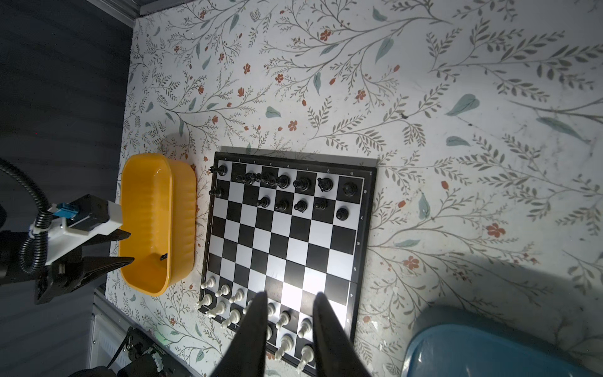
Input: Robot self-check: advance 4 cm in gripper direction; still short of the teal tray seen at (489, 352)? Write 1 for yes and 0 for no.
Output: 1
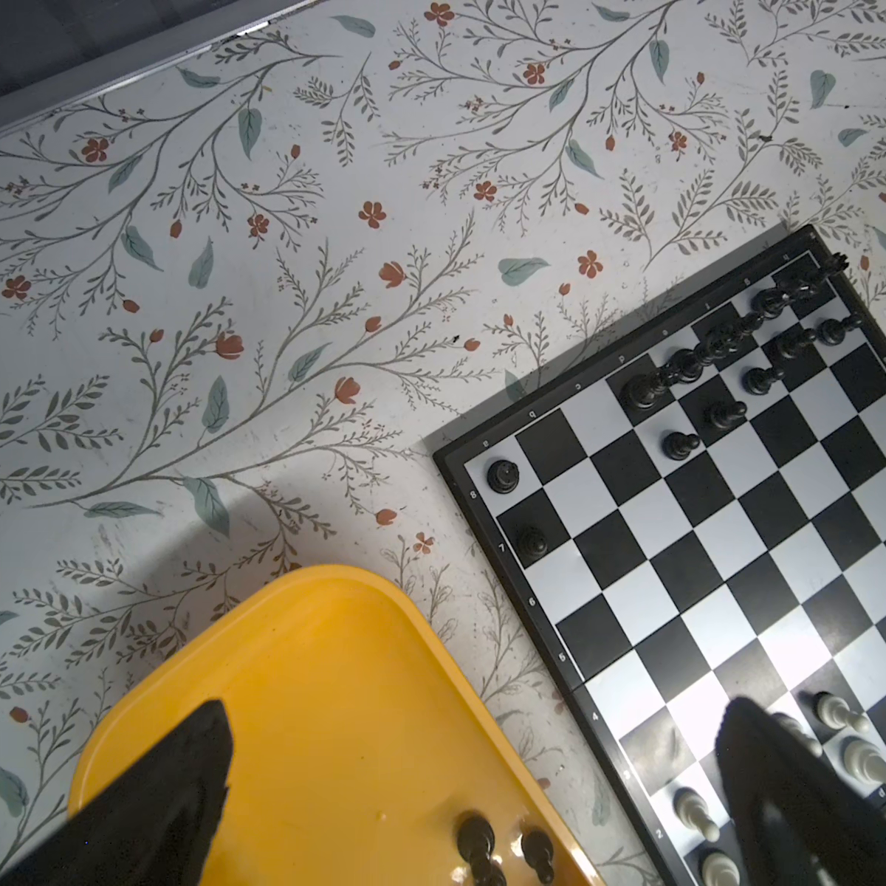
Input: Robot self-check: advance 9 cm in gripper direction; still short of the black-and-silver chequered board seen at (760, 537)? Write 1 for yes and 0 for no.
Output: 1
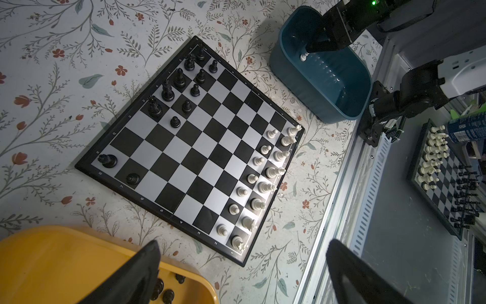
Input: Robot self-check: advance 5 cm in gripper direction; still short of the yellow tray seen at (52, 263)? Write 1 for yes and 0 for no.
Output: 1
